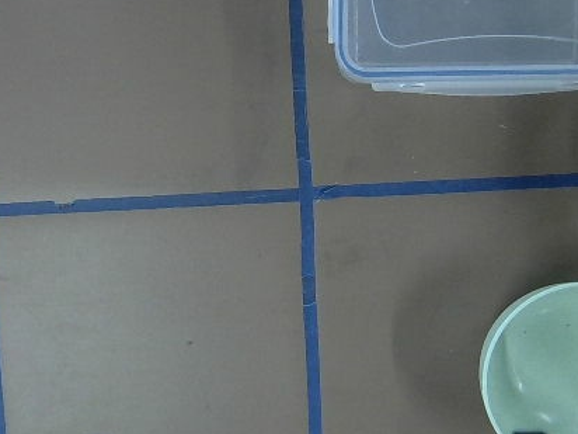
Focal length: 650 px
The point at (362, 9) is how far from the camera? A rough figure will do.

around 41 centimeters

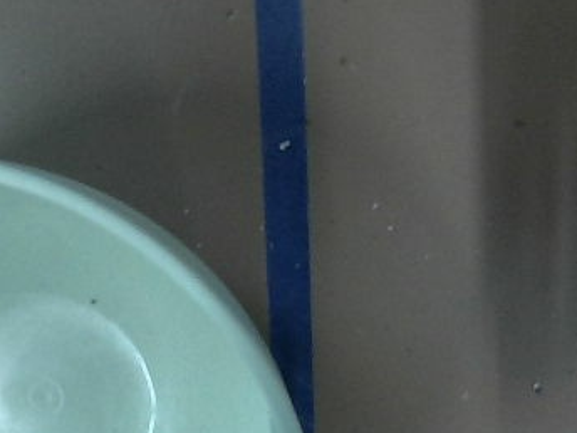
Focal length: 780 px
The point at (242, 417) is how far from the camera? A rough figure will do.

around 17 centimeters

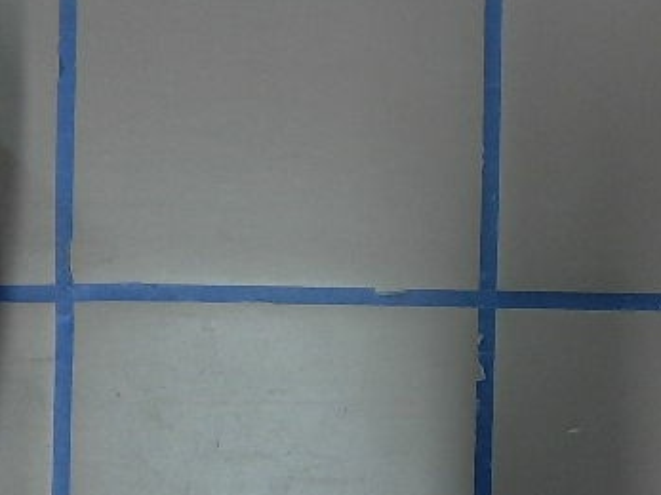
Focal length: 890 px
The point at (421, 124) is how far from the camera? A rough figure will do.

around 49 centimeters

